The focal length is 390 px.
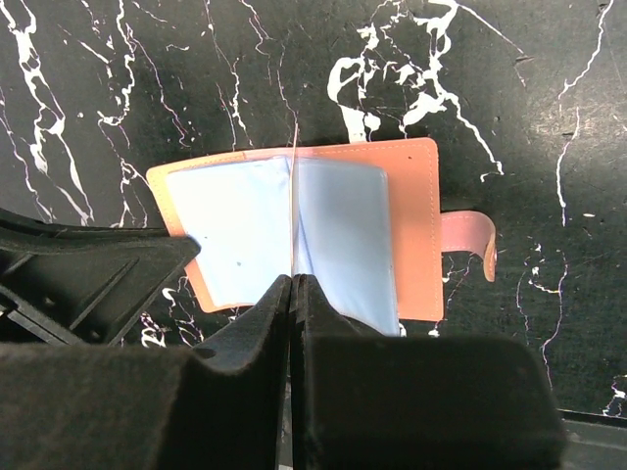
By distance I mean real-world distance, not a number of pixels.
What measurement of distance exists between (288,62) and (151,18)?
7.3 cm

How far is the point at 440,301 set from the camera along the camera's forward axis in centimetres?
21.0

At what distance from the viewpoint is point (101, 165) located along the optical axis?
245 millimetres

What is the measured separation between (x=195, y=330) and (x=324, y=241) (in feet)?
0.507

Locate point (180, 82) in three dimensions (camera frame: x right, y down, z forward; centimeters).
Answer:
(-7.0, -8.1, 20.0)

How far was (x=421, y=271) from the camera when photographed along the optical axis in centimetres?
20.4

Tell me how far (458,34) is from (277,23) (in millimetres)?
78

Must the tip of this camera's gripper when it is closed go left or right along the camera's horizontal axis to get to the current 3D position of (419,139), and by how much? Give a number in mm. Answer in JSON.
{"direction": "right", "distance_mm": 56}

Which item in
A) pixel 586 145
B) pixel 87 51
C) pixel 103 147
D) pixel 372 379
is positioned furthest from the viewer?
pixel 103 147

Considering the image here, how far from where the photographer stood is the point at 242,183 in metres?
0.206

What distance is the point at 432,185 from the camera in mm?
180

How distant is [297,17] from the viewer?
0.168 metres

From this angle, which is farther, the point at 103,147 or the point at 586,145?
the point at 103,147

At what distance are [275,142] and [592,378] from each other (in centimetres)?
22.1

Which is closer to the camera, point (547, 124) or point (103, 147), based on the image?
point (547, 124)

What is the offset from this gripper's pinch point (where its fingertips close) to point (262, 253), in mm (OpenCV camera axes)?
(-22, -8, 77)

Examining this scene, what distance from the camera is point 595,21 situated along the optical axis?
0.140 metres

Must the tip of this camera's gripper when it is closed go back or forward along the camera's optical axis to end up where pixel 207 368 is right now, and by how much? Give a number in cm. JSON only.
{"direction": "back", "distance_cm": 10.8}

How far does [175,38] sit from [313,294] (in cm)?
15.2

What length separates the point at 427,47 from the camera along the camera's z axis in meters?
0.159

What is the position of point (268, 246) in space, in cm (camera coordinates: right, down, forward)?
(-2.6, 0.4, 22.3)

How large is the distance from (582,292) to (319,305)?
16.0 centimetres

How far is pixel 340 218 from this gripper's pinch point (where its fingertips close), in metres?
0.059

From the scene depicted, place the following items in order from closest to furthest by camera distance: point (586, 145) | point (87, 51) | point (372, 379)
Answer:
point (372, 379)
point (586, 145)
point (87, 51)

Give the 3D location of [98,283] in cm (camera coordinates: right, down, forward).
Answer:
(-11.5, 2.4, 20.5)

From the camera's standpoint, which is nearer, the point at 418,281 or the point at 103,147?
the point at 418,281

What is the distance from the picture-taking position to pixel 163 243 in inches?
8.72
